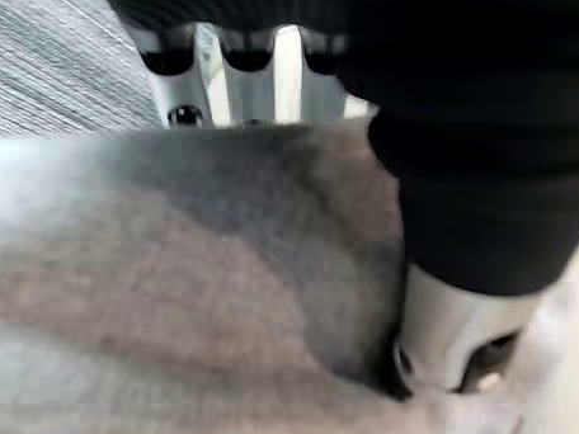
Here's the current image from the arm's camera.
1. Compute the depth of the cloth seen at (x=132, y=361) in camera coordinates.
Around 8.1 cm
2. From this vantage point, how far off is pixel (x=13, y=188)?
Around 8.5 cm
3. For this photo, is pixel (x=558, y=320) or pixel (x=433, y=307) closer to the camera?
Pixel (x=433, y=307)
4. What's the camera's distance to pixel (x=14, y=159)?
Around 9.0 cm
